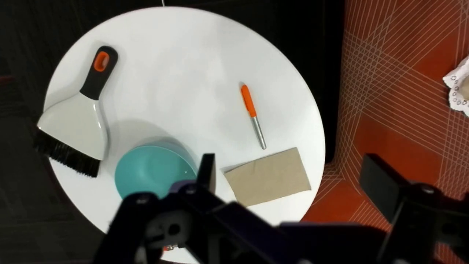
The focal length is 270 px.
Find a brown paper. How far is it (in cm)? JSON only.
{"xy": [271, 178], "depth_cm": 59.7}
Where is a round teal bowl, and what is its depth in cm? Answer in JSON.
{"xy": [157, 165], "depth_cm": 58.7}
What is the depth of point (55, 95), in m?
0.525
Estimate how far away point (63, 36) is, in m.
1.082
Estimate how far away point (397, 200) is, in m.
0.124
